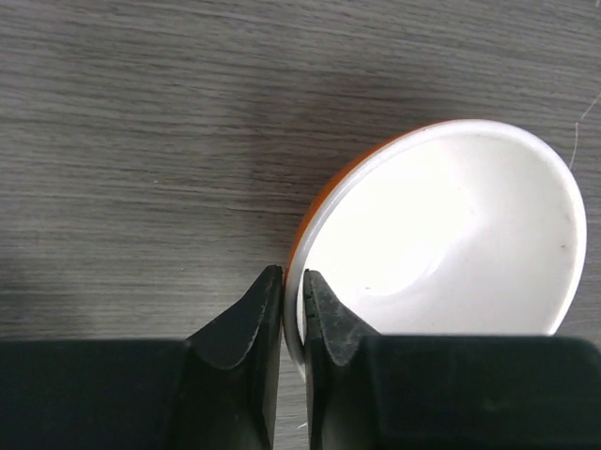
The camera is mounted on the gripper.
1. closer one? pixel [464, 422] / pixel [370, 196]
pixel [464, 422]
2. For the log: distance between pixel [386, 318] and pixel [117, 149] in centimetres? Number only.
12.4
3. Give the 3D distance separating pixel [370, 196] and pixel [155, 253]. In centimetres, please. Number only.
8.9
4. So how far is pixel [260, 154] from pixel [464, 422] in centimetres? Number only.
14.1
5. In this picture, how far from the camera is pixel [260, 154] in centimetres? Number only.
16.2
